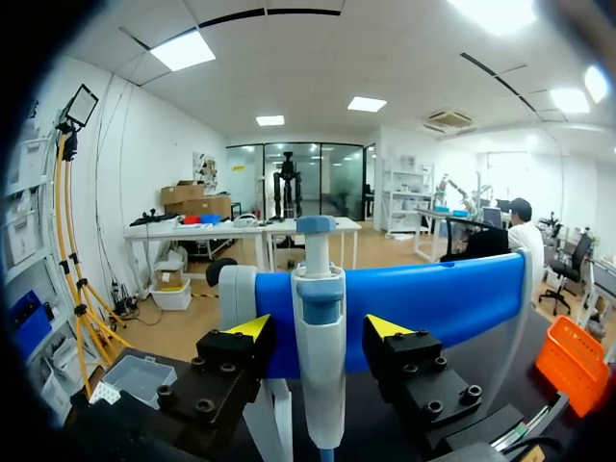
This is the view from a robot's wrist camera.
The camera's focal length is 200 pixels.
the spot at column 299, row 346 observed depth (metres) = 0.083
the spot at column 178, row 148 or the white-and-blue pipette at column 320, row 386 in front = white-and-blue pipette at column 320, row 386
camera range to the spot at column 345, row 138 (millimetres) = 5188
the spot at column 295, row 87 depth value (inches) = 95.5
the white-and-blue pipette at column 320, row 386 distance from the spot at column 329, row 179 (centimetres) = 577.3
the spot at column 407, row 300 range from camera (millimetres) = 116
